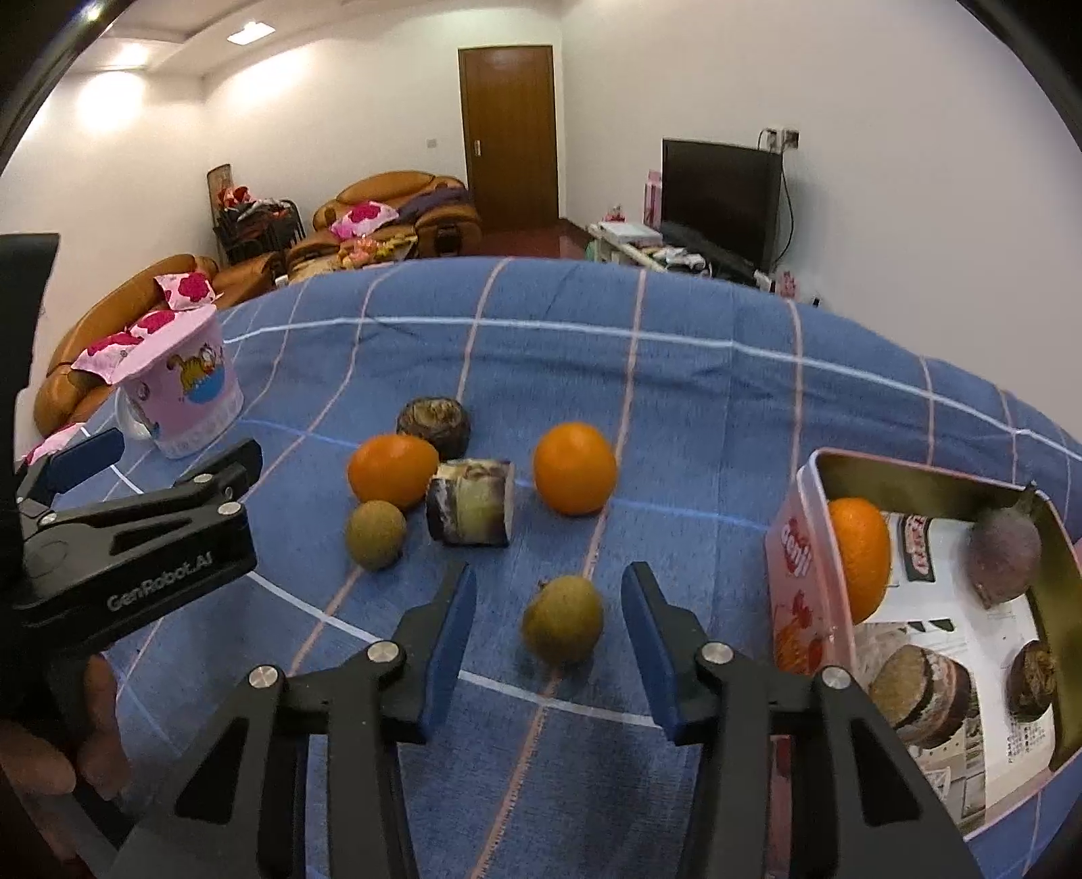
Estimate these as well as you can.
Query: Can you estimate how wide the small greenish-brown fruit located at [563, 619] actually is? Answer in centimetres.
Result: ~2.5cm
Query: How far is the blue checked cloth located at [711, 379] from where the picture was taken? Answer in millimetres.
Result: ~190mm
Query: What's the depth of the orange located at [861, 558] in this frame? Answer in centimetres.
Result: ~10.5cm
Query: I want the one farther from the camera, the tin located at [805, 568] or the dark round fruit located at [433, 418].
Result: the dark round fruit
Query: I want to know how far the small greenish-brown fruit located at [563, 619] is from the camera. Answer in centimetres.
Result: ~11.9cm
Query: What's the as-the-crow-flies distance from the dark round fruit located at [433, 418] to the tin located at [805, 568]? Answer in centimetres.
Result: ~17.1cm
